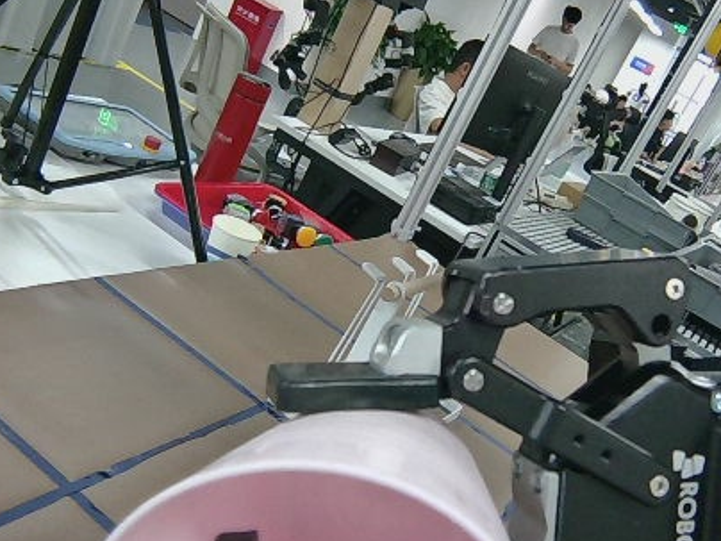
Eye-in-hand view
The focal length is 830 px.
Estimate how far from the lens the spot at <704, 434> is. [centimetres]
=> 21.1 cm.
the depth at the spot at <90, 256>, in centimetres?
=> 111.8 cm.
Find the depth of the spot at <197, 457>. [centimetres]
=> 71.0 cm.
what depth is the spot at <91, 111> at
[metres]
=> 1.533 m.
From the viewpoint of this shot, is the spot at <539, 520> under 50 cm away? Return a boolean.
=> True
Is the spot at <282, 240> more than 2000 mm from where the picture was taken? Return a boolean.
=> False
